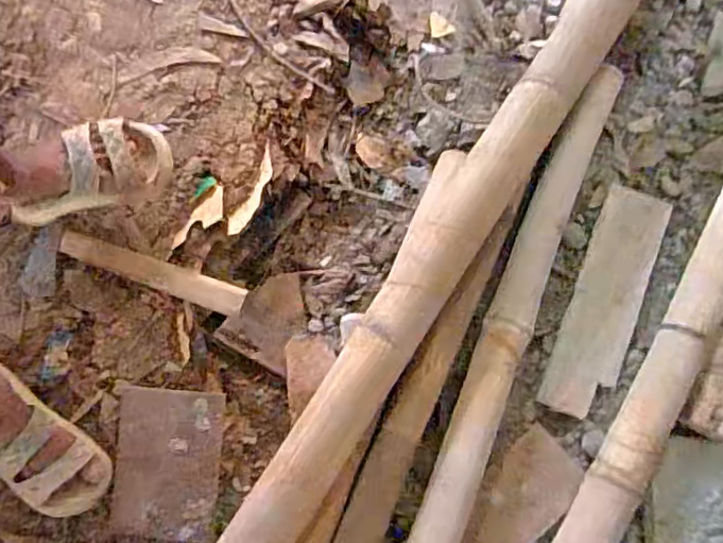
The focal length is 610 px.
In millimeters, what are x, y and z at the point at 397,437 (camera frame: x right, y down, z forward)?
(47, 228, 856)

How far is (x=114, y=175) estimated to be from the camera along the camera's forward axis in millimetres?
829

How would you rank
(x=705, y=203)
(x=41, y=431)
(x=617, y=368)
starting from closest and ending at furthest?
1. (x=41, y=431)
2. (x=617, y=368)
3. (x=705, y=203)

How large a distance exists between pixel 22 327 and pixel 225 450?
1.154 feet

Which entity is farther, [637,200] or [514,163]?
[637,200]

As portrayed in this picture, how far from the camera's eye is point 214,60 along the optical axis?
3.221 ft

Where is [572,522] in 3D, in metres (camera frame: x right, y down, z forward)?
(0.277, 0.332, 0.847)

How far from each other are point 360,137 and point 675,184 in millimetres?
510

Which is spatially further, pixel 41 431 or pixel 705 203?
pixel 705 203

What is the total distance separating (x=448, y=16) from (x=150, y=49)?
523 mm

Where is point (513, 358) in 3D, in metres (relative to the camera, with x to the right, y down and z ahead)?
(0.205, 0.119, 0.863)

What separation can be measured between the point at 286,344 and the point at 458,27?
2.091ft

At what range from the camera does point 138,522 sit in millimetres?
833

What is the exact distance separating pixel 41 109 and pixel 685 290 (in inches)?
40.71

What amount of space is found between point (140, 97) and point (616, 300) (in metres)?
0.80

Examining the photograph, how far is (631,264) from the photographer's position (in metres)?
0.95

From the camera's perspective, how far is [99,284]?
2.895 ft

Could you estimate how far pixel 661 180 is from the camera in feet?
3.37

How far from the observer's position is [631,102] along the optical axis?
42.10 inches

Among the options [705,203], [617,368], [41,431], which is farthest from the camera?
[705,203]

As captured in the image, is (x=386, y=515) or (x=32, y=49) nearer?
(x=386, y=515)

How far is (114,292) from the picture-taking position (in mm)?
887

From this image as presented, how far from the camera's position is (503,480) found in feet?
2.88
